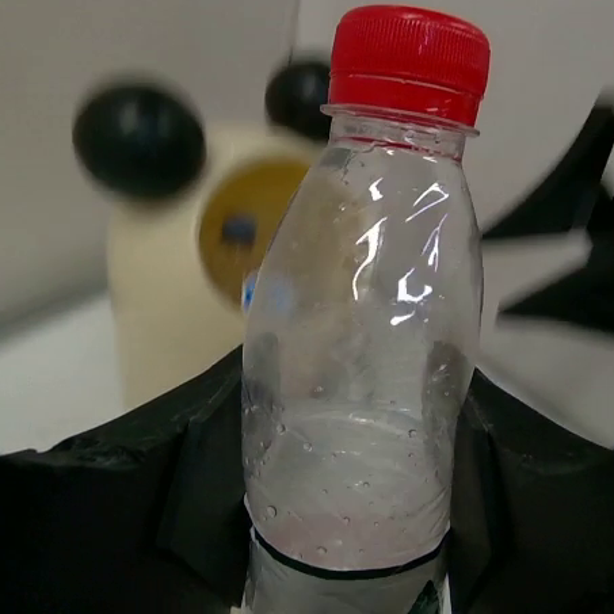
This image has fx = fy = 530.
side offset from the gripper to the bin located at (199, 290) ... left: 0.100 m
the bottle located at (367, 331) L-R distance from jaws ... right: 0.005 m
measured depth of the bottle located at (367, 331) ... 0.091 m
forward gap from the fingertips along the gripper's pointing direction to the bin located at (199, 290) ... 0.121 m
